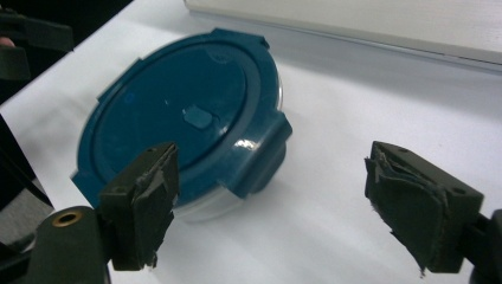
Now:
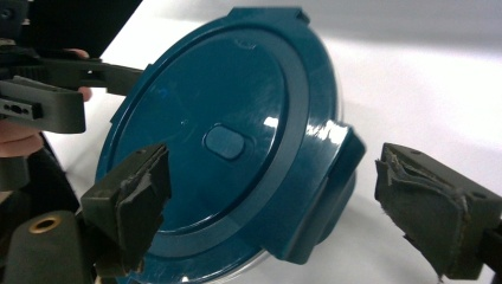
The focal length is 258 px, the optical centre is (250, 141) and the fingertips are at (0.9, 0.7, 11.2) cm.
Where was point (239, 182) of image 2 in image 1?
[206, 144]
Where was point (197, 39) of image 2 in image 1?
[183, 46]
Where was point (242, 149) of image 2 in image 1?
[210, 123]
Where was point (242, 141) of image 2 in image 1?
[211, 118]
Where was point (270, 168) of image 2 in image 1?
[228, 136]
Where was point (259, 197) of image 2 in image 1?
[218, 151]
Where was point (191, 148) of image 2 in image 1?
[171, 120]
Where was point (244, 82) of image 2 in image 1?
[215, 81]
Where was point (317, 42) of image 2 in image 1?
[272, 62]
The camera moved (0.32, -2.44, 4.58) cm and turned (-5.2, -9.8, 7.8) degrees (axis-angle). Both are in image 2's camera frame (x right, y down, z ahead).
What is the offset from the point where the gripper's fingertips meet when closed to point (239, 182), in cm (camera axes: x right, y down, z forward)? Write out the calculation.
Match in image 1: (206, 144)
Lens distortion: small
Corrected for the turn = (206, 144) rotated by (5.2, 9.8, -7.8) degrees = (250, 124)
Shift in y = 124 - 182 = -58 px
Pixels from centre = 124 - 141 = -17 px
Depth = (focal length * move down - pixels from centre * move ahead) / shift = (258 * (-2.44) - (-17) * 4.58) / (-58) = (-629.52 - (-77.86)) / (-58) = -551.66 / (-58) = 9.5 cm
Right of the camera = (x - centre x) * depth / focal length = (239 - 250) * 9.5 / 258 = -0.4 cm
Down from the camera = (y - centre y) * depth / focal length = (182 - 141) * 9.5 / 258 = 1.5 cm
From the fingertips = (right, down, depth) - fingertips = (-0.4, 1.5, 9.5) - (0.9, 0.7, 11.2) = (-1.3, 0.8, -1.7) cm
Between the fingers? yes
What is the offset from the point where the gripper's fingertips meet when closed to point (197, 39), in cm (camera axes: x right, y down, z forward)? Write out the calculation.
Match in image 1: (183, 46)
Lens distortion: small
Corrected for the turn = (183, 46) rotated by (5.2, 9.8, -7.8) degrees = (213, 29)
Shift in x = 213 - 197 = 16 px
Pixels from centre = 213 - 250 = -37 px
Depth = (focal length * move right - pixels from centre * move ahead) / shift = (258 * 0.32 - (-37) * 4.58) / 16 = (82.56 - (-169.46)) / 16 = 252.02 / 16 = 15.8 cm
Right of the camera = (x - centre x) * depth / focal length = (197 - 250) * 15.8 / 258 = -3.2 cm
Down from the camera = (y - centre y) * depth / focal length = (39 - 141) * 15.8 / 258 = -6.2 cm
From the fingertips = (right, down, depth) - fingertips = (-3.2, -6.2, 15.8) - (0.9, 0.7, 11.2) = (-4.1, -6.9, 4.6) cm
Between the fingers? no
